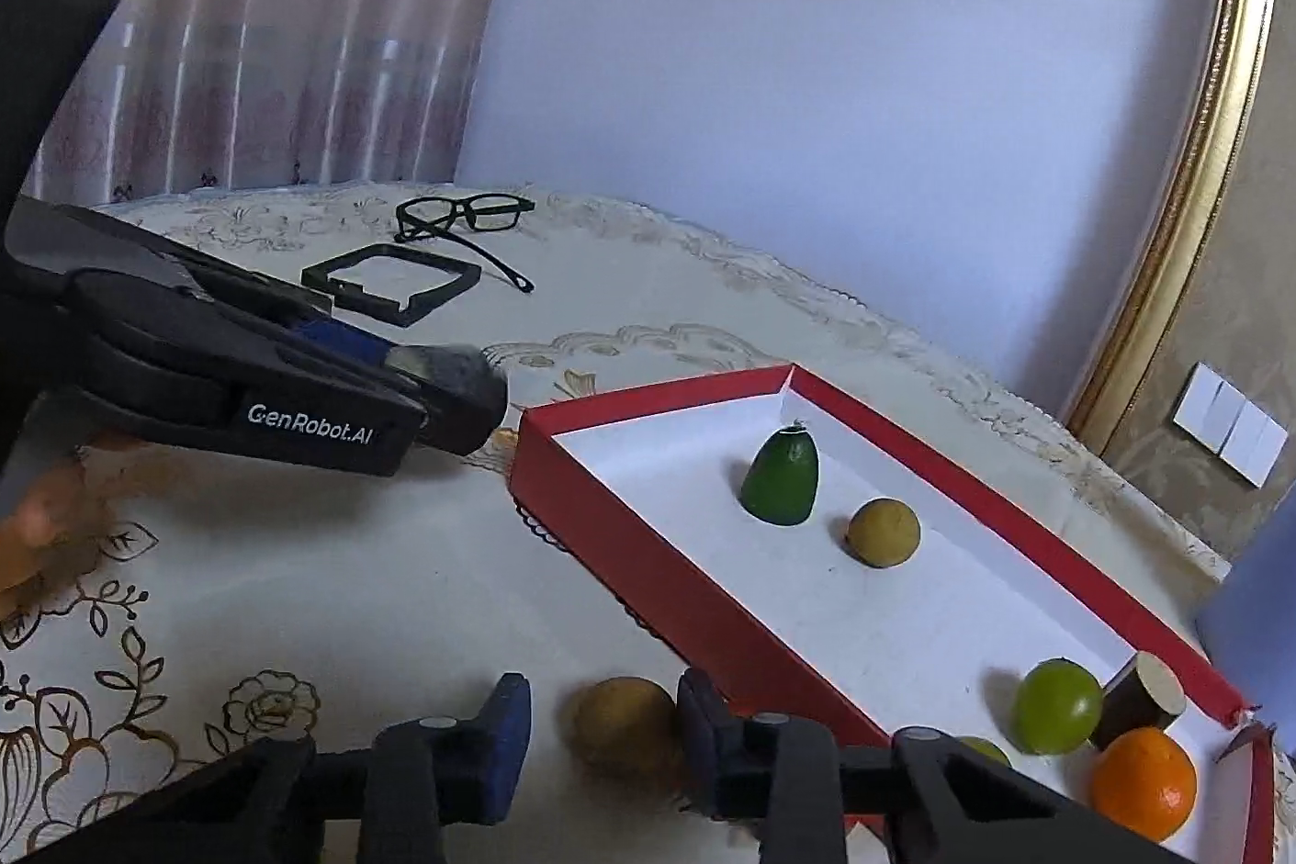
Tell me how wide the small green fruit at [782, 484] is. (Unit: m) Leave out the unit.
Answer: 0.029
